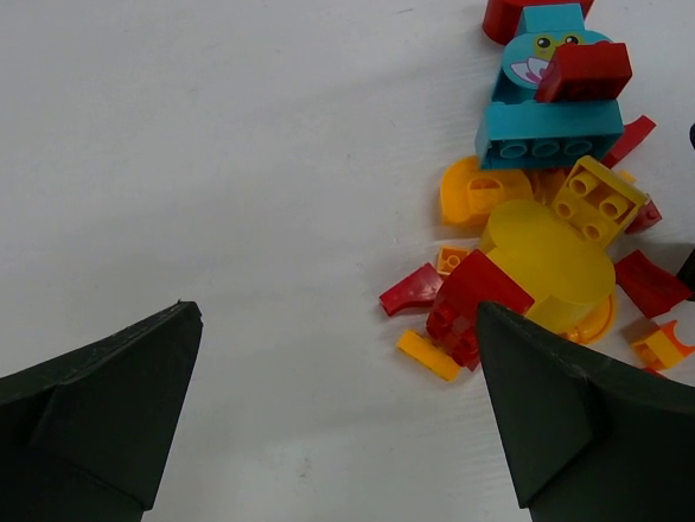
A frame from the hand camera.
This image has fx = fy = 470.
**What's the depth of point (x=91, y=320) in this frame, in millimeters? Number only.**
262

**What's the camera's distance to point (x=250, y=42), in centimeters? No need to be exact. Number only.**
31

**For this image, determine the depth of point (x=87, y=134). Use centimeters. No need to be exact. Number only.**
30

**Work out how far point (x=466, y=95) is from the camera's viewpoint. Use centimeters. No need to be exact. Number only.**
28

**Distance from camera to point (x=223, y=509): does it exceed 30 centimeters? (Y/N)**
N

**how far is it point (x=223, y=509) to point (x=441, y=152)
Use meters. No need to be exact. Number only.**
0.22

